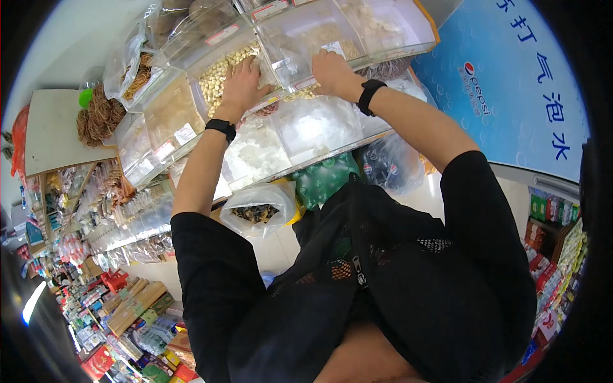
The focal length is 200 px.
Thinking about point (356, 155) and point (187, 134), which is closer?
point (187, 134)

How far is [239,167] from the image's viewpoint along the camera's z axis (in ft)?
2.631

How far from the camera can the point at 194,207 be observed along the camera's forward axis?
28.0 cm

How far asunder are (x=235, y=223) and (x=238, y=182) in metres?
0.195

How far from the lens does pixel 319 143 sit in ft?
2.395

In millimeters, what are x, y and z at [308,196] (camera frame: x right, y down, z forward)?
(61, 38, 918)

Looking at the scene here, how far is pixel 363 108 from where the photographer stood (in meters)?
0.297

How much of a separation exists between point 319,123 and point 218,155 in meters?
0.484

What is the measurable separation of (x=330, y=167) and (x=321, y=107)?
28.4cm

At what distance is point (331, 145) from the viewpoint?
76.3cm

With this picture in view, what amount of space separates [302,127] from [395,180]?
0.455 meters

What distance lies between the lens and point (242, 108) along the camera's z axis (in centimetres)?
38.3

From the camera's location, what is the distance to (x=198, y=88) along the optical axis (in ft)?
1.530

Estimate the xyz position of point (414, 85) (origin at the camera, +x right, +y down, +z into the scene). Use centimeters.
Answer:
(43.1, -37.1, 54.4)

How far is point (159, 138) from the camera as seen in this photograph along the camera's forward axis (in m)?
0.498

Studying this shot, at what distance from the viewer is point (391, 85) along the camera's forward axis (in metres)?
0.565

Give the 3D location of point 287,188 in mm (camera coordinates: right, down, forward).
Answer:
(-37, 1, 893)

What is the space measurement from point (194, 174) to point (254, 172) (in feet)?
1.589

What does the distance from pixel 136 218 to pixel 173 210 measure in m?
1.101
